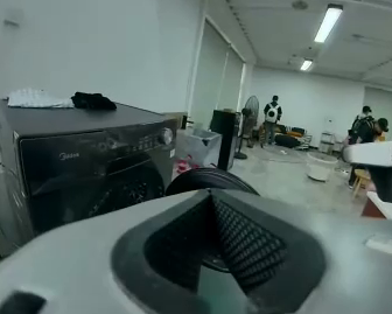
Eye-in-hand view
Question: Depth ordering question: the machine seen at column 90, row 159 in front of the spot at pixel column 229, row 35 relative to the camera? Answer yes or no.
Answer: Yes.

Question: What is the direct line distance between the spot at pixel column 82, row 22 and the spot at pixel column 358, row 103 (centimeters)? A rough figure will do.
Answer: About 724 centimeters.

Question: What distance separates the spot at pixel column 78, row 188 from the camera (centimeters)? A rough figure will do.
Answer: I'd say 42 centimeters.

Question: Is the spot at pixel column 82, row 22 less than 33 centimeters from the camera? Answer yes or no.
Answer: No.

